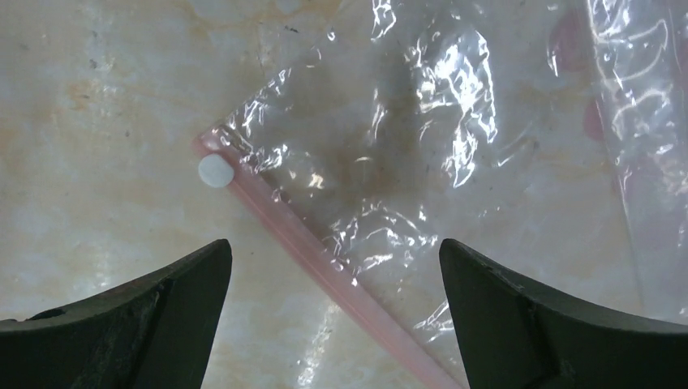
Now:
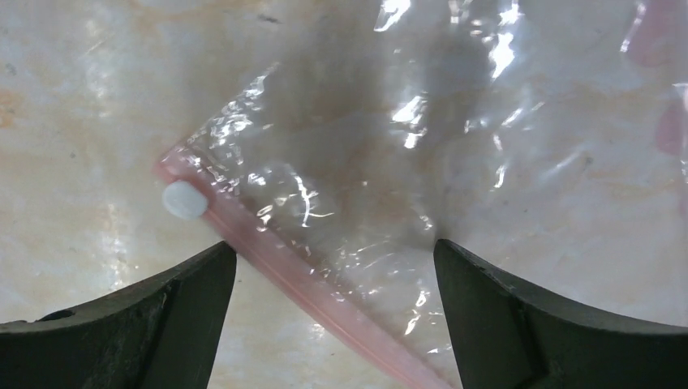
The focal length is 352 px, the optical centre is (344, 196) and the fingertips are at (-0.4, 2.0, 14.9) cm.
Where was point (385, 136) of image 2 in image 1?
[376, 122]
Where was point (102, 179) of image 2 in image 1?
[148, 154]
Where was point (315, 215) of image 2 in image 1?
[320, 187]
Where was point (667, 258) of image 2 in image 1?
[610, 233]
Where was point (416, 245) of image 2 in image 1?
[404, 218]
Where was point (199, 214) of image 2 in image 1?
[226, 183]
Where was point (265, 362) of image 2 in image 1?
[267, 340]
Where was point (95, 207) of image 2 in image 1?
[138, 179]
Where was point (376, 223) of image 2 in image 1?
[370, 196]
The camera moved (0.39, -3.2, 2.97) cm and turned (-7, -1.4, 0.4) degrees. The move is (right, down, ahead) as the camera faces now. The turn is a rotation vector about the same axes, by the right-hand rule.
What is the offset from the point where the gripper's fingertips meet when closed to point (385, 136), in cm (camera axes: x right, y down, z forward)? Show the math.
Same point in image 1: (376, 122)
Lens distortion: small
With the camera's turn undone = (376, 122) rotated by (7, 1.4, -0.4) degrees = (385, 75)
Shift in y = 75 − 136 = -61 px
Pixels from centre = 75 − 196 = -121 px
Depth = (focal length × move down − pixels from centre × move ahead) / shift = (352 × (-3.2) − (-121) × 2.97) / (-61) = (-1126.4 − (-359.37)) / (-61) = -767.03 / (-61) = 12.6 cm
Right of the camera = (x − centre x) × depth / focal length = (385 − 344) × 12.6 / 352 = 1.5 cm
Down from the camera = (y − centre y) × depth / focal length = (136 − 196) × 12.6 / 352 = -2.1 cm
From the fingertips = (right, down, depth) − fingertips = (1.5, -2.1, 12.6) − (-0.4, 2.0, 14.9) = (1.9, -4.1, -2.3) cm
Between the fingers? no
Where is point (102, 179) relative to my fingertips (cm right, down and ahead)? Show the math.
Same point in image 1: (148, 154)
Lens distortion: small
With the camera's turn undone = (148, 154) rotated by (7, 1.4, -0.4) degrees = (155, 112)
Shift in y = 112 − 179 = -67 px
Pixels from centre = 112 − 196 = -84 px
Depth = (focal length × move down − pixels from centre × move ahead) / shift = (352 × (-3.2) − (-84) × 2.97) / (-67) = (-1126.4 − (-249.48)) / (-67) = -876.92 / (-67) = 13.1 cm
Right of the camera = (x − centre x) × depth / focal length = (102 − 344) × 13.1 / 352 = -9.0 cm
Down from the camera = (y − centre y) × depth / focal length = (179 − 196) × 13.1 / 352 = -0.6 cm
From the fingertips = (right, down, depth) − fingertips = (-9.0, -0.6, 13.1) − (-0.4, 2.0, 14.9) = (-8.6, -2.6, -1.8) cm
Between the fingers? no
